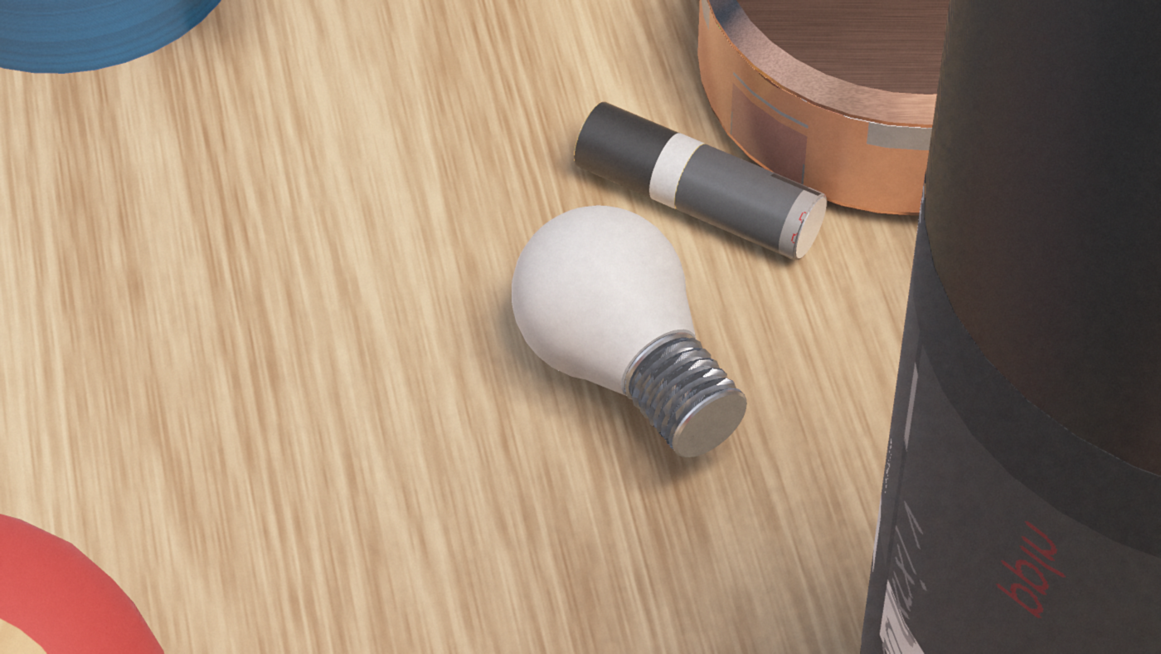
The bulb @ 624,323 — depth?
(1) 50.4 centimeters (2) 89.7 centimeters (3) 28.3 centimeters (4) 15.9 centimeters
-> 1
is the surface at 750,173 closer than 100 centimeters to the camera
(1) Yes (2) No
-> 1
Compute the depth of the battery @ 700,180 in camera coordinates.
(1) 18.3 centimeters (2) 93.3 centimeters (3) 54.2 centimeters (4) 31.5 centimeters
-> 3
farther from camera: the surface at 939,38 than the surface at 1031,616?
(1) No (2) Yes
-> 2
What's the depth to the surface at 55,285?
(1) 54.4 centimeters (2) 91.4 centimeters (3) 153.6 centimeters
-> 1
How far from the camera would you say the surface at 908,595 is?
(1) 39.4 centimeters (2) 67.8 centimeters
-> 1
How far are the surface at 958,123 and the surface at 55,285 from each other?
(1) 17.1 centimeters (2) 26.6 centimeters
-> 2
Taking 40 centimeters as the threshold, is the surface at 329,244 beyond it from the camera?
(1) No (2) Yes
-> 2
